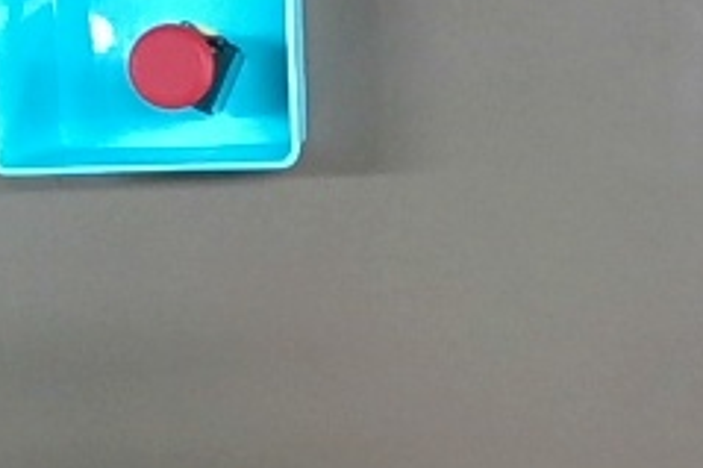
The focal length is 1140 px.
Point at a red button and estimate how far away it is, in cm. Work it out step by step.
Pixel: (172, 60)
Edge pixels: (130, 66), (216, 66)
Apparent size = 216 - 130 = 86 px
Physical size: about 3.8 cm
Depth = focal length * physical size / apparent size = 1140 * 3.8 / 86 = 50.4 cm
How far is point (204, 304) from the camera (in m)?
0.60
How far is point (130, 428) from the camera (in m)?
0.61
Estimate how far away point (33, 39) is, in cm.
56.1
